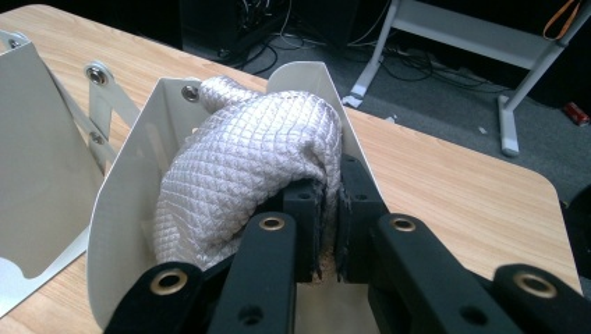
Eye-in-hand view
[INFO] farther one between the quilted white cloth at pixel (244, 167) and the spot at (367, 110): the spot at (367, 110)
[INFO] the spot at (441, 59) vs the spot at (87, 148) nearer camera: the spot at (87, 148)
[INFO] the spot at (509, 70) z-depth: 164.2 centimetres
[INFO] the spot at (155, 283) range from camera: 5.7 centimetres
